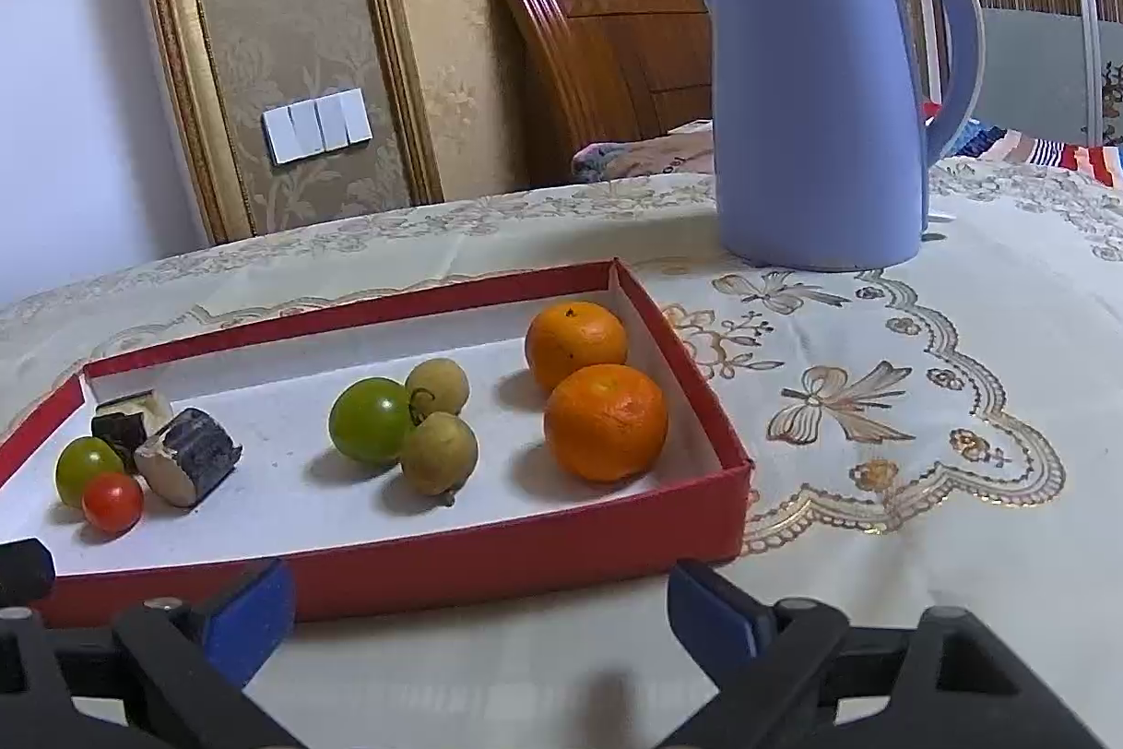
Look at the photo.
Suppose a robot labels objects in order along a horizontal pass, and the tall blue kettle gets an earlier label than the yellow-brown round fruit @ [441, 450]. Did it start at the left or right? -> right
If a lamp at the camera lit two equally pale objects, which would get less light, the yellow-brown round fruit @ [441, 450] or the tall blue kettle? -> the tall blue kettle
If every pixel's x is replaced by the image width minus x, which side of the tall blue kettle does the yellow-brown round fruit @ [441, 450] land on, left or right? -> right
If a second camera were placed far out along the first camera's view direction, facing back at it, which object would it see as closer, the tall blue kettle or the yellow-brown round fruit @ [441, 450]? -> the tall blue kettle
